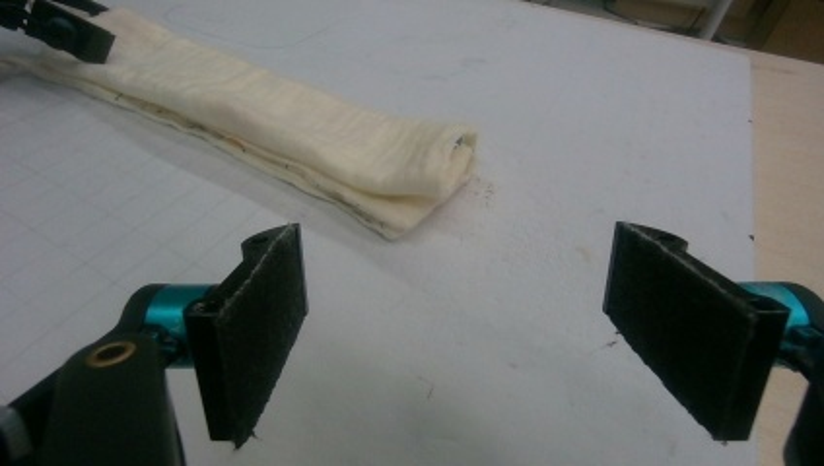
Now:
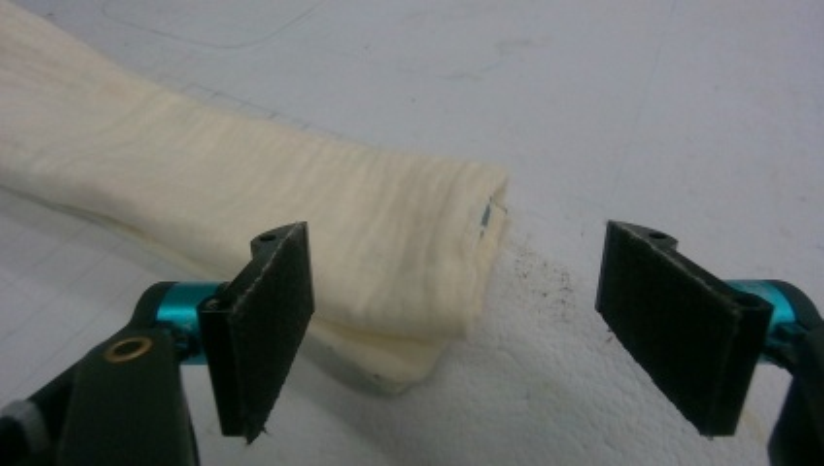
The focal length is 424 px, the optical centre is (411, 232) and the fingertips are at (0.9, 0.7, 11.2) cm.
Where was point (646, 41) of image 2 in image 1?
[564, 66]
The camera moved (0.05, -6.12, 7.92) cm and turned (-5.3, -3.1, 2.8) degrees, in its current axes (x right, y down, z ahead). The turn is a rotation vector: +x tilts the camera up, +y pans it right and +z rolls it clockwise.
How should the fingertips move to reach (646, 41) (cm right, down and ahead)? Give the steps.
In image 1: (564, 66)
Lens distortion: small
Without the rotation = (564, 66) rotated by (5.3, 3.1, -2.8) degrees = (588, 6)
Disparity in x = 588 - 646 = -58 px
Pixels from centre = 588 - 411 = 177 px
Depth = (focal length * move right - pixels from centre * move ahead) / disparity = (424 * 0.05 - 177 * 7.92) / (-58) = (21.2 - 1401.84) / (-58) = -1380.64 / (-58) = 23.8 cm
Right of the camera = (x - centre x) * depth / focal length = (646 - 411) * 23.8 / 424 = 13.2 cm
Down from the camera = (y - centre y) * depth / focal length = (41 - 232) * 23.8 / 424 = -10.7 cm
Offset = (right, down, depth) - fingertips = (13.2, -10.7, 23.8) - (0.9, 0.7, 11.2) = (12.3, -11.4, 12.6) cm
Is that point where the fingertips would close? no
